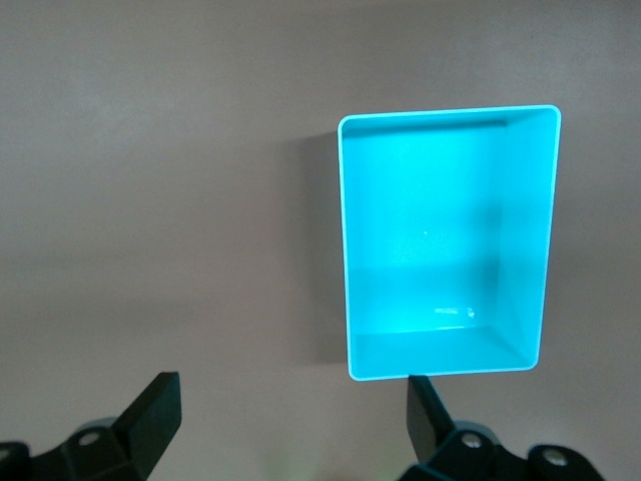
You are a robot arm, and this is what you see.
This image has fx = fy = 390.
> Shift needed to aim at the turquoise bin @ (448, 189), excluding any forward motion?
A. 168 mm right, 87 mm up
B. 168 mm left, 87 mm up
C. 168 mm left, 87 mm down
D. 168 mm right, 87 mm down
A
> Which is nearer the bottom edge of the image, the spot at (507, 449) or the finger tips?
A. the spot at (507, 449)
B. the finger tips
A
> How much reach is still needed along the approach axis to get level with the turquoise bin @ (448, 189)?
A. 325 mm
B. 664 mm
A
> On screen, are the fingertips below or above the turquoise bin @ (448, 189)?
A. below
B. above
A
